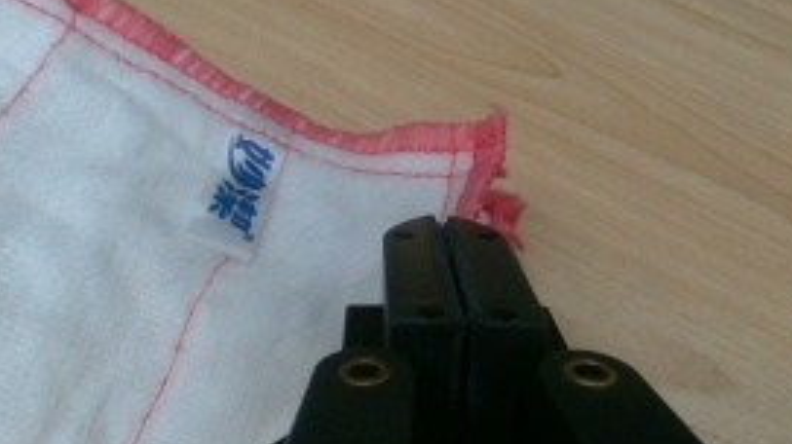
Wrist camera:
Relative to the camera, the small white label sits at a depth of 0.143 m.
Width-wise, the small white label comes in at 0.016 m.
Looking through the camera, the cloth is about 0.130 m away.
